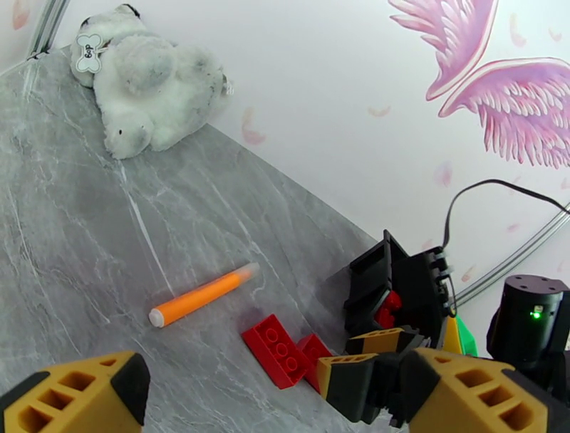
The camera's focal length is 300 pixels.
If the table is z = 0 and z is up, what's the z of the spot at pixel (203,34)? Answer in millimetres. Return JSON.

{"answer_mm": 115}

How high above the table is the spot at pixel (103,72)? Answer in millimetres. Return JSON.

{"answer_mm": 55}

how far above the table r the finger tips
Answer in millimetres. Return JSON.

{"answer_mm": 142}

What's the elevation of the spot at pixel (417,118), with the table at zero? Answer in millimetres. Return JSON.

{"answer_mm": 228}

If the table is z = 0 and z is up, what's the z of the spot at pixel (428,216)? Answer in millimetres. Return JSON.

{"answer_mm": 118}

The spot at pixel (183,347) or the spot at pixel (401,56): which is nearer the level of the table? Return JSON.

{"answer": "spot at pixel (183,347)"}

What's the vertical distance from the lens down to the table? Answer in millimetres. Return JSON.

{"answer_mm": 216}

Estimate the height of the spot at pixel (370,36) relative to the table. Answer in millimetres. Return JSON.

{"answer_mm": 265}

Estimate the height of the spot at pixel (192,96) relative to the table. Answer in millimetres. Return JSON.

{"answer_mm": 79}

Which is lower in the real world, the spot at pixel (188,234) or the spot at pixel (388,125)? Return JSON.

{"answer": "spot at pixel (188,234)"}

